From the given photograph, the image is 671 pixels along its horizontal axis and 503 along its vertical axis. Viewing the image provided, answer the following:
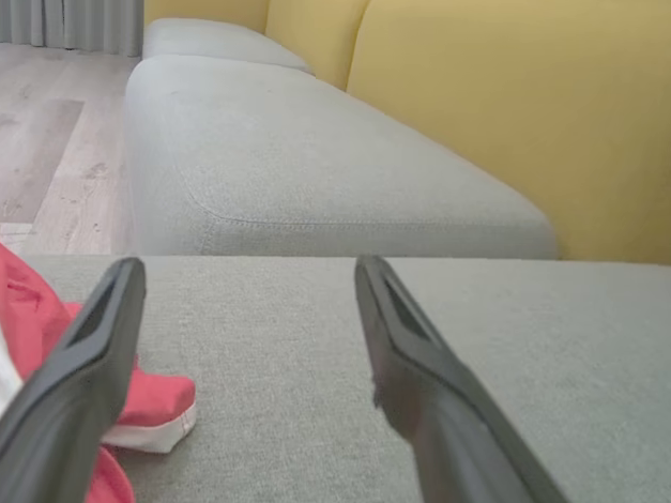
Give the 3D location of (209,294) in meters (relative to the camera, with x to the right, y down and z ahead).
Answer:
(-0.089, 0.031, 0.363)

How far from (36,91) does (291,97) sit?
159.7cm

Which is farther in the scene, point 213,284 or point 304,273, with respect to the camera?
point 304,273

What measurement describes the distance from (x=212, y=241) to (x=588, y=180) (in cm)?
56.1

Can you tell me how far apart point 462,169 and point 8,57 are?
9.050 feet

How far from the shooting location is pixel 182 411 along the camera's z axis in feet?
0.775

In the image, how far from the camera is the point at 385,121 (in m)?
1.081

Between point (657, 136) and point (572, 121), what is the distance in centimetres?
13.7

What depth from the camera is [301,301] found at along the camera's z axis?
38.0 cm

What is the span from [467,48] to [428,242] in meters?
0.578

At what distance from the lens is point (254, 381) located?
288mm

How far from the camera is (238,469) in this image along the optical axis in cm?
23.6

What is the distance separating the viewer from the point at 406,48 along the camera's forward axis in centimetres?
133.1

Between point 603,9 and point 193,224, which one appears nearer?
point 193,224

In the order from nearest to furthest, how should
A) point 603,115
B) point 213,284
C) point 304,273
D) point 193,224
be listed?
point 213,284
point 304,273
point 193,224
point 603,115

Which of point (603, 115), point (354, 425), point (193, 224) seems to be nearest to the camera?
point (354, 425)

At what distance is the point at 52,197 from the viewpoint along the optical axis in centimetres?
123.6

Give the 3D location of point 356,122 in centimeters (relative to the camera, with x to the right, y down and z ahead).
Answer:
(3.9, -24.4, 100.3)

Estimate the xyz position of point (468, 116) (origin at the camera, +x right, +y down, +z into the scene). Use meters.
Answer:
(0.259, -0.269, 1.083)

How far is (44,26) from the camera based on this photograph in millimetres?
2951

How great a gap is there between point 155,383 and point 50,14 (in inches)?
138.80

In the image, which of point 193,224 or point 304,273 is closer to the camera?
point 304,273

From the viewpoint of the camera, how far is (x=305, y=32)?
6.513 ft
